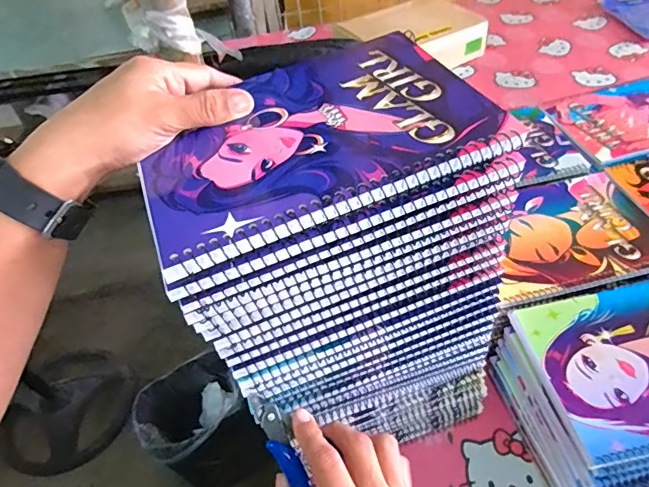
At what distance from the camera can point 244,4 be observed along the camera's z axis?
1.188 meters

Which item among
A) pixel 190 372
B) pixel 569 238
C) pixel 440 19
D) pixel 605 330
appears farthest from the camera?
pixel 190 372

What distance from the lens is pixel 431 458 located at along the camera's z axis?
44.6cm

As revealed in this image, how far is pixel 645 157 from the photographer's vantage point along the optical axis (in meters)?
0.547

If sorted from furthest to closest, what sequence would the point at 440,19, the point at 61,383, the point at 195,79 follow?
the point at 61,383 > the point at 440,19 > the point at 195,79

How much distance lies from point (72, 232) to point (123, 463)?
4.301 feet

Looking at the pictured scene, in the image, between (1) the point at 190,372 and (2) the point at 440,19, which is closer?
(2) the point at 440,19

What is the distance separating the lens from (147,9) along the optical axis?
61.4 cm

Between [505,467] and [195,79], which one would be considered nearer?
[195,79]

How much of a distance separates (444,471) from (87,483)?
4.138 feet

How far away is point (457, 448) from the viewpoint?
17.72 inches

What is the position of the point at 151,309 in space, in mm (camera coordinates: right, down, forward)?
(-644, 251, 1683)

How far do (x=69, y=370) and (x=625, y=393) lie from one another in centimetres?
161.9

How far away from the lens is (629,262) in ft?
1.466

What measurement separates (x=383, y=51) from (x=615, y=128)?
17.85 inches

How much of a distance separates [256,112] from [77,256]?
193.3 centimetres

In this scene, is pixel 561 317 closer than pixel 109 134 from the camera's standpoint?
No

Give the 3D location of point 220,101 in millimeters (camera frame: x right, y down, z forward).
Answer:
(-62, -84, 276)

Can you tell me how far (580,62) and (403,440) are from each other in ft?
2.928

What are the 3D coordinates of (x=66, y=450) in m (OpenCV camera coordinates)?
(-0.762, 0.613, 1.315)

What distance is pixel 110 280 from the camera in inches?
72.07

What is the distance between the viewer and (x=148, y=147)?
0.268 m

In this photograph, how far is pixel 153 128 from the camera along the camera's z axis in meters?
0.262
